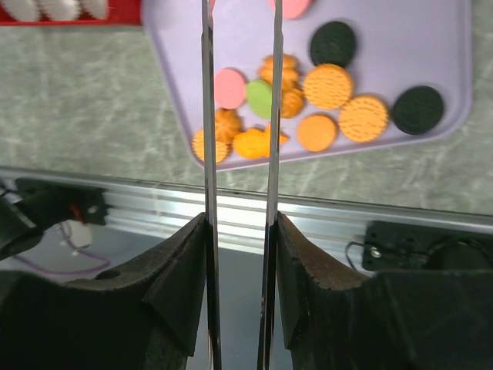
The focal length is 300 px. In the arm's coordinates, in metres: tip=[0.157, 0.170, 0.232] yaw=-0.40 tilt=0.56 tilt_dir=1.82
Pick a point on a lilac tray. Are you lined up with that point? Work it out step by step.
Lilac tray: pixel (414, 42)
Going straight down, the gripper lands at: (318, 123)
Offset right in the image ≈ 0.080 m
Offset up in the image ≈ 0.082 m
Image right, in the arm's axes = (cos(yaw), sin(yaw)) = (cos(-0.40), sin(-0.40)) = (0.921, -0.389)
Image up, in the arm's axes = (-sin(yaw), cos(yaw)) = (0.389, 0.921)
Move = offset right * image right + offset up * image up = 0.080 * (0.921, -0.389) + 0.082 * (0.389, 0.921) = (0.106, 0.044) m
New position = tip + move = (0.157, 0.170) + (0.106, 0.044) = (0.263, 0.214) m
Distance to move = sqrt(0.106^2 + 0.044^2) = 0.115 m
Lined up (within 0.02 m)? 0.115 >= 0.02, so no
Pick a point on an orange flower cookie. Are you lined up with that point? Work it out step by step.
Orange flower cookie: pixel (327, 85)
Going straight down, the gripper lands at: (318, 123)
Offset right in the image ≈ 0.008 m
Offset up in the image ≈ 0.043 m
Image right, in the arm's axes = (cos(yaw), sin(yaw)) = (cos(-0.40), sin(-0.40)) = (0.921, -0.389)
Image up, in the arm's axes = (-sin(yaw), cos(yaw)) = (0.389, 0.921)
Move = offset right * image right + offset up * image up = 0.008 * (0.921, -0.389) + 0.043 * (0.389, 0.921) = (0.024, 0.036) m
New position = tip + move = (0.157, 0.170) + (0.024, 0.036) = (0.181, 0.206) m
Distance to move = sqrt(0.024^2 + 0.036^2) = 0.043 m
Lined up (within 0.02 m)? 0.043 >= 0.02, so no
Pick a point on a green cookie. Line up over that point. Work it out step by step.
Green cookie: pixel (259, 90)
Going straight down, the gripper lands at: (318, 123)
Offset right in the image ≈ -0.062 m
Offset up in the image ≈ 0.034 m
Image right, in the arm's axes = (cos(yaw), sin(yaw)) = (cos(-0.40), sin(-0.40)) = (0.921, -0.389)
Image up, in the arm's axes = (-sin(yaw), cos(yaw)) = (0.389, 0.921)
Move = offset right * image right + offset up * image up = -0.062 * (0.921, -0.389) + 0.034 * (0.389, 0.921) = (-0.044, 0.055) m
New position = tip + move = (0.157, 0.170) + (-0.044, 0.055) = (0.113, 0.225) m
Distance to move = sqrt((-0.044)^2 + 0.055^2) = 0.070 m
Already lined up (within 0.02 m)? 0.070 >= 0.02, so no
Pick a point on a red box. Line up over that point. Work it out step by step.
Red box: pixel (124, 11)
Going straight down, the gripper lands at: (318, 123)
Offset right in the image ≈ -0.203 m
Offset up in the image ≈ 0.111 m
Image right, in the arm's axes = (cos(yaw), sin(yaw)) = (cos(-0.40), sin(-0.40)) = (0.921, -0.389)
Image up, in the arm's axes = (-sin(yaw), cos(yaw)) = (0.389, 0.921)
Move = offset right * image right + offset up * image up = -0.203 * (0.921, -0.389) + 0.111 * (0.389, 0.921) = (-0.144, 0.181) m
New position = tip + move = (0.157, 0.170) + (-0.144, 0.181) = (0.013, 0.351) m
Distance to move = sqrt((-0.144)^2 + 0.181^2) = 0.231 m
Already lined up (within 0.02 m)? 0.231 >= 0.02, so no
